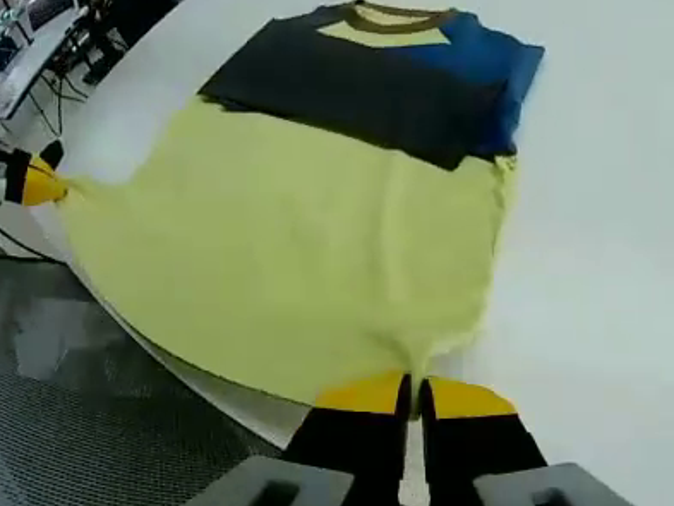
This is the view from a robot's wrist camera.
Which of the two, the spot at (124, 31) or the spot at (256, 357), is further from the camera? The spot at (124, 31).
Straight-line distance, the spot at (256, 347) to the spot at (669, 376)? Approx. 257 mm.
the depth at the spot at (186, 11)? Approx. 542 mm.
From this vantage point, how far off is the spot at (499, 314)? Approx. 196 mm.
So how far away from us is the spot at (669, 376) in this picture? Approx. 142 mm.
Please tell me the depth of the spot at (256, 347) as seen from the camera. Approx. 213 mm.
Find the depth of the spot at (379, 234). Approx. 240 mm.
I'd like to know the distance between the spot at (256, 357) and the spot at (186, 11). Approx. 664 mm.
